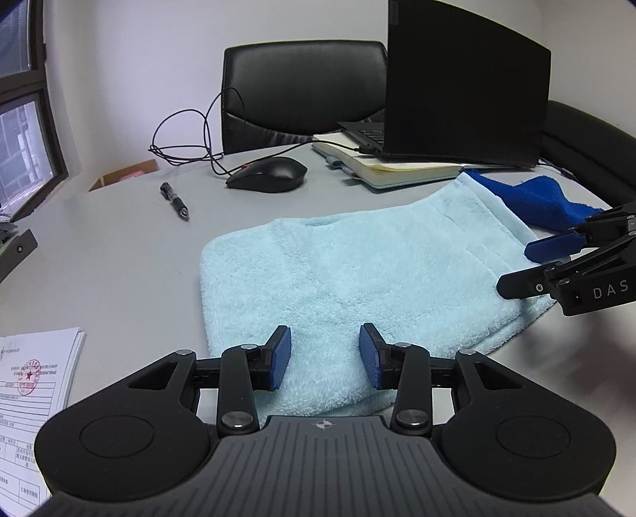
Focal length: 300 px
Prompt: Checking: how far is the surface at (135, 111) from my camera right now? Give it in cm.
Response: 120.4

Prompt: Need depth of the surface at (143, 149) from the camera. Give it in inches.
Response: 52.9

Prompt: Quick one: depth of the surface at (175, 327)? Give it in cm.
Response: 19.0

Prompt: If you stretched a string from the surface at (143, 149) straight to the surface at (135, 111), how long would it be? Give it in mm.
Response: 230

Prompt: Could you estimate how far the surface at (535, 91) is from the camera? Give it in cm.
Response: 32.5

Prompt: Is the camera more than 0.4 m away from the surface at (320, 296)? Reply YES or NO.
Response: NO

